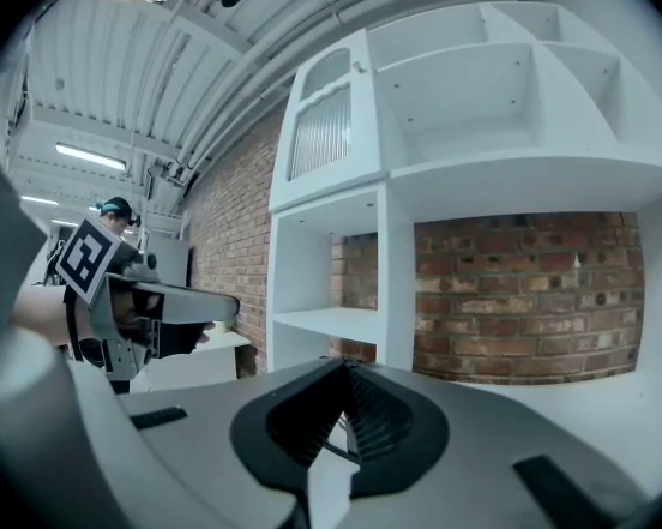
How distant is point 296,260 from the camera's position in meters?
0.471

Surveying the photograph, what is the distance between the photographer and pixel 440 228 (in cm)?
48.1

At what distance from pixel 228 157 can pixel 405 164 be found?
199.3 cm

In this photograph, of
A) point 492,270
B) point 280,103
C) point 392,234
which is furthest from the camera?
point 280,103

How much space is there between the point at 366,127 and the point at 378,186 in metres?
0.123

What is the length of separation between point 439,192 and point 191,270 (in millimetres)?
2519

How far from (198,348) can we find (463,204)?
3.809 feet

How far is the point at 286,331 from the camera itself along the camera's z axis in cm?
42.9

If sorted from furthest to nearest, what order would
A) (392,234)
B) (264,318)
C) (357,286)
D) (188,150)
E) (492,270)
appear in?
(188,150)
(264,318)
(357,286)
(492,270)
(392,234)

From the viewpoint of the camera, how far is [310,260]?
20.08 inches

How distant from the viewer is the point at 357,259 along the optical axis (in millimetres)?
635

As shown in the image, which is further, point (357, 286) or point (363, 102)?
point (357, 286)

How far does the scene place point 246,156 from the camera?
1.340 meters

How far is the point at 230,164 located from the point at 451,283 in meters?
2.006

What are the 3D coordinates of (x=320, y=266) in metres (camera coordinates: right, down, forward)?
(-0.031, 0.007, 0.549)

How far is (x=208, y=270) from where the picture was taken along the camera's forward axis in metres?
1.528

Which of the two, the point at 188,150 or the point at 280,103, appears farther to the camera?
the point at 188,150

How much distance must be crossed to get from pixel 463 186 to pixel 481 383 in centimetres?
52.3

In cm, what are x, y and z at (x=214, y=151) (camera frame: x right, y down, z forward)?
(-143.7, -136.6, 179.8)

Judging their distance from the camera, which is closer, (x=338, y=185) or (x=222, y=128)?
(x=338, y=185)

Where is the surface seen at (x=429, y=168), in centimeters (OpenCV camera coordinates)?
(14.6, -14.4, 22.9)

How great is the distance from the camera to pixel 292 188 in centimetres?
38.4

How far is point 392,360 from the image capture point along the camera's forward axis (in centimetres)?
26.6
